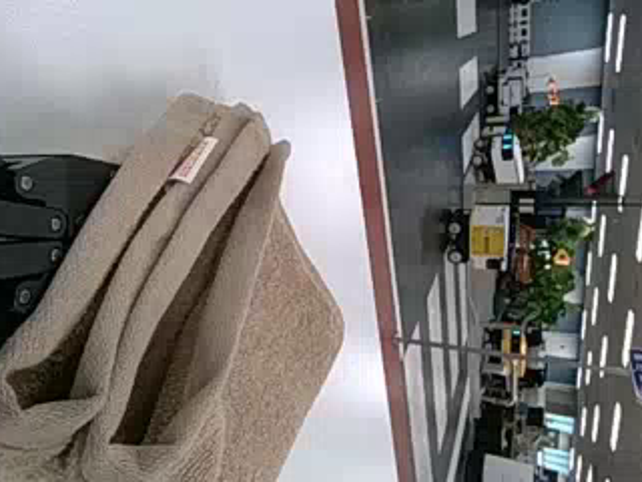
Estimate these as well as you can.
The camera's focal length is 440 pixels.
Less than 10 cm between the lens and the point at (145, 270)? no
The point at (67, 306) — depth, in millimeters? Depth: 140 mm.
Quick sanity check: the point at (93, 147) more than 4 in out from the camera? yes
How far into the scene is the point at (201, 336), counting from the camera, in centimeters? Maybe 18 cm.
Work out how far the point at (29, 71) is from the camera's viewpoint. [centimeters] The point at (29, 71) sits about 18 cm away.
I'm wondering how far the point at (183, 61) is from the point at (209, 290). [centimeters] roughly 14 cm
